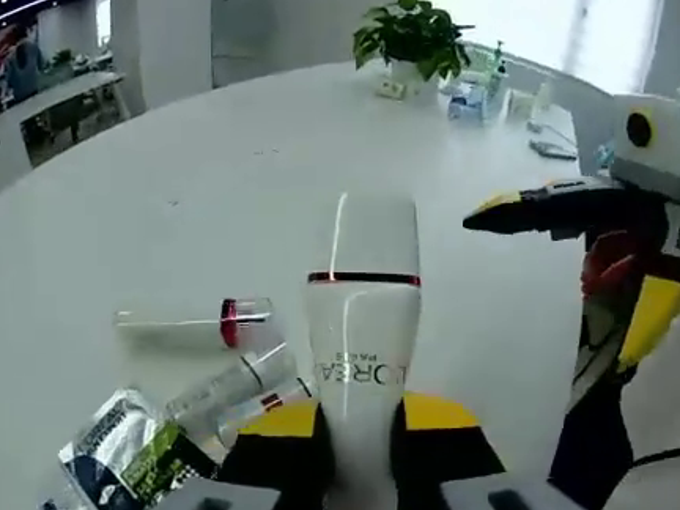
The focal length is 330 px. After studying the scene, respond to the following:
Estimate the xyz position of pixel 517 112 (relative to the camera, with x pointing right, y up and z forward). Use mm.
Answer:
(647, 522, 1015)

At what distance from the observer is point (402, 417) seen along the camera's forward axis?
9.6 cm

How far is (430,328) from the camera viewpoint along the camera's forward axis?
0.33 metres

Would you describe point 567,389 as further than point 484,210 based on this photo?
Yes

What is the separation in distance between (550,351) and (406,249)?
308mm

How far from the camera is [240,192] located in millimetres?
506

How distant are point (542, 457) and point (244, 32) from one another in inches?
142.53

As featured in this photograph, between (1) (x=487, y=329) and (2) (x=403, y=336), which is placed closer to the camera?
(2) (x=403, y=336)

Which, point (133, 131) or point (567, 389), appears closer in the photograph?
point (567, 389)

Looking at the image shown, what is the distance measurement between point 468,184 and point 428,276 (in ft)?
0.88

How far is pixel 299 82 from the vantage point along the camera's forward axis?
1.08m

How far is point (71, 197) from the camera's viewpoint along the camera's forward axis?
0.49m

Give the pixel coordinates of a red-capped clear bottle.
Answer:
(184, 323)

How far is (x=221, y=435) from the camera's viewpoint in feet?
0.72

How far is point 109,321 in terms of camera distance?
12.10 inches

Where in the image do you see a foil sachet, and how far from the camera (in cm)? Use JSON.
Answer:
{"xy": [106, 444], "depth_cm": 20.6}

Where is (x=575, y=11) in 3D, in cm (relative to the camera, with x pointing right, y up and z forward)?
(152.1, 158.5, 130.4)

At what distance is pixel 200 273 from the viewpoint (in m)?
0.37

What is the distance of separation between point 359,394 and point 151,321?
0.861 feet
